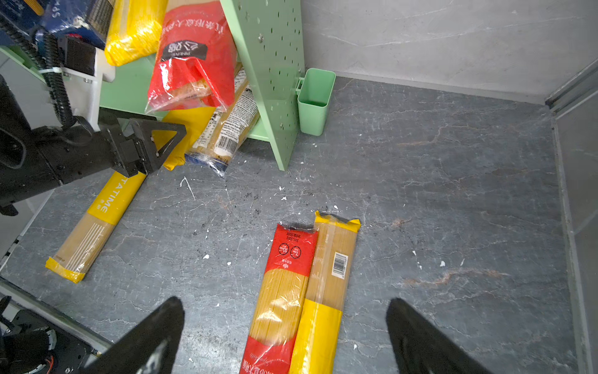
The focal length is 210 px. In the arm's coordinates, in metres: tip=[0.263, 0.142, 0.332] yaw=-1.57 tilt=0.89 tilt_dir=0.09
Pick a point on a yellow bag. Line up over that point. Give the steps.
Yellow bag: at (138, 16)
Going straight down, the gripper lands at: (307, 294)
Gap right in the picture ≈ -0.178 m
Gap up in the picture ≈ 0.273 m
Picture right, in the arm's axes = (cos(yaw), sin(yaw)) = (cos(-1.57), sin(-1.57)) = (0.001, -1.000)
Picture up, in the arm's axes = (-sin(yaw), cos(yaw)) = (1.000, 0.001)
Move = gap right * picture right + gap up * picture up = -0.178 * (0.001, -1.000) + 0.273 * (1.000, 0.001) = (0.273, 0.178) m
Target = tip + move = (0.263, 0.142) + (0.273, 0.178) = (0.536, 0.320) m
Length of the move = sqrt(0.273^2 + 0.178^2) = 0.326 m
Lined up before the move (within 0.02 m)? 0.326 >= 0.02, so no
